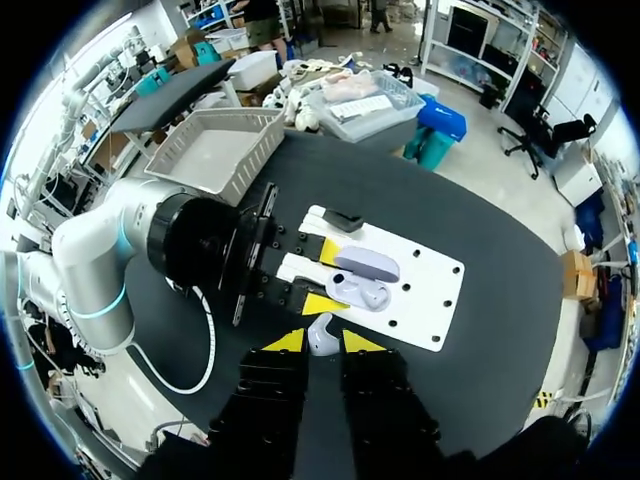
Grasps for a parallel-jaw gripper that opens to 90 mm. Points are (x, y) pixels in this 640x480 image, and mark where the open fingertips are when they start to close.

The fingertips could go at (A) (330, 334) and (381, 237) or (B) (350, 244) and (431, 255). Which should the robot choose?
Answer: A

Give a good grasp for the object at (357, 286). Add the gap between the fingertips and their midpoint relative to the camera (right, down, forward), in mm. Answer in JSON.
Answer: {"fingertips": [[321, 264], [398, 310]], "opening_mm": 72, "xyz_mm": [28, 28, 161]}

